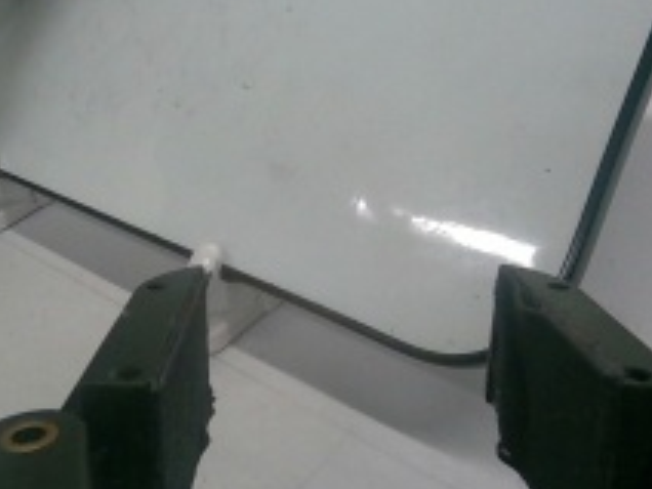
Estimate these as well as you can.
Pixel (149, 481) — depth (m)? Answer in JSON.
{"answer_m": 0.073}
Pixel (616, 385) — depth (m)? Answer in JSON.
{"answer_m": 0.072}
Pixel (29, 256) — depth (m)? Answer in JSON.
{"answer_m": 0.317}
Pixel (47, 370) — depth (m)? Answer in JSON.
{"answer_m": 0.251}
Pixel (475, 127) — depth (m)? Answer in JSON.
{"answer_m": 0.193}
Pixel (302, 250) — depth (m)? Answer in JSON.
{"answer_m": 0.215}
